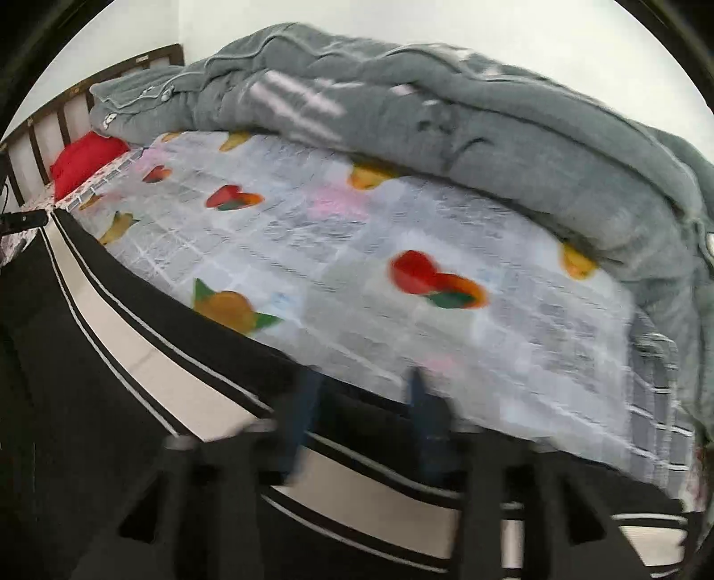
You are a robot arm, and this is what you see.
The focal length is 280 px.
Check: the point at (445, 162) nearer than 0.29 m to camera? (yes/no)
Yes.
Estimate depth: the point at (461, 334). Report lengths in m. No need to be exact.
Around 0.17 m.
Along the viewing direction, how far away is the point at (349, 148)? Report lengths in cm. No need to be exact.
Looks like 27 cm.
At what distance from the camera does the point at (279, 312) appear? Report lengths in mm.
Somewhere near 179 mm.
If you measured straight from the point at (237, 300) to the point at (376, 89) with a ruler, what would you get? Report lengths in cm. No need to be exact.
Straight line: 24 cm.
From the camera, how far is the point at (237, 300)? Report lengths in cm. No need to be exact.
It's 18 cm away.
